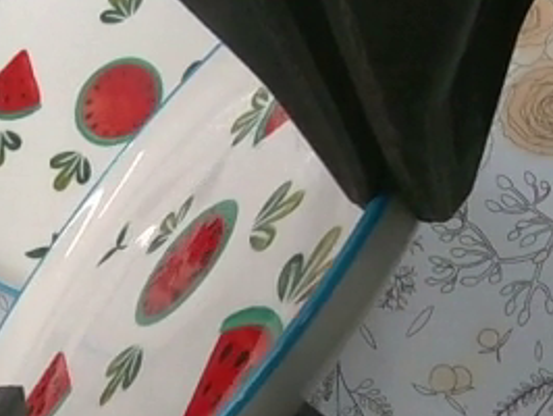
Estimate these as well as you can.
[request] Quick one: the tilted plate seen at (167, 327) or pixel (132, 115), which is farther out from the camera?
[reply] pixel (132, 115)
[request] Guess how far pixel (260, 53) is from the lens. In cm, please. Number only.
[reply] 9.2
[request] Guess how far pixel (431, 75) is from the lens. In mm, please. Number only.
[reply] 90
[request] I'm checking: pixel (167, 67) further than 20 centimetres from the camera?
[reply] yes
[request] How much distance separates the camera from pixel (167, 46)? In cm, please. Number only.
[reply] 34.8
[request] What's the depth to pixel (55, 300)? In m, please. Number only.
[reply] 0.248
